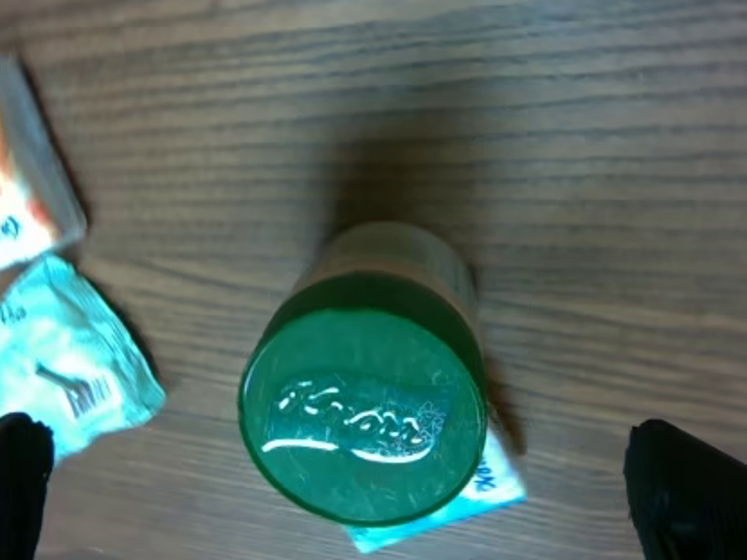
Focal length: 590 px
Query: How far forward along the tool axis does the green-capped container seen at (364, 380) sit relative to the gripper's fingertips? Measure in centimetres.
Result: About 3.6 centimetres
